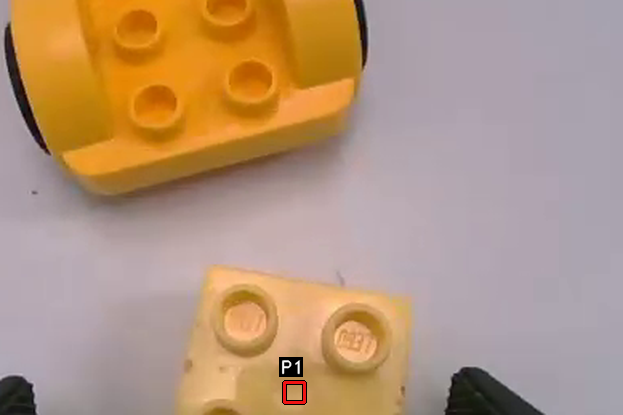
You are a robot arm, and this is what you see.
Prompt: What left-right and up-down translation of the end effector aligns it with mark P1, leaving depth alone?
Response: Right: 0.7 centimeters and up: 0.6 centimeters

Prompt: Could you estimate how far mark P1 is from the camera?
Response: 8.9 centimeters

